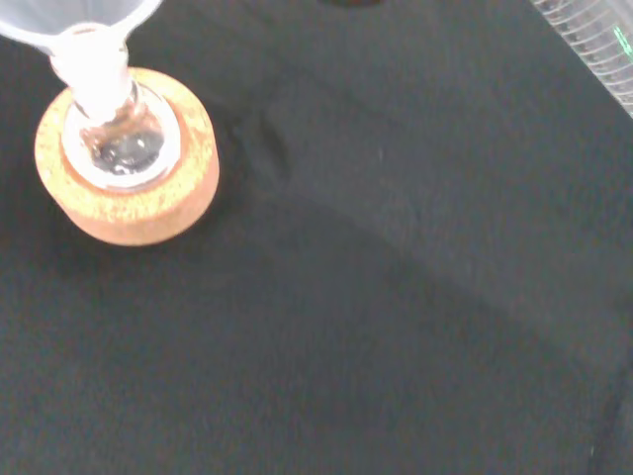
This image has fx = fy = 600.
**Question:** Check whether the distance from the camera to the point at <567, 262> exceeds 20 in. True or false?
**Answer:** false

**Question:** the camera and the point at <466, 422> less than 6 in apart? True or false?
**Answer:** false

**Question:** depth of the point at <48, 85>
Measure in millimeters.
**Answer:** 320 mm

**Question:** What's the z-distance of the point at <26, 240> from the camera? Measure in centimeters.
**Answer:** 29.1 cm

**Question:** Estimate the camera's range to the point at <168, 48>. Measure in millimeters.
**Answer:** 335 mm

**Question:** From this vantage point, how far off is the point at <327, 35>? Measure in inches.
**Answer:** 13.7 in

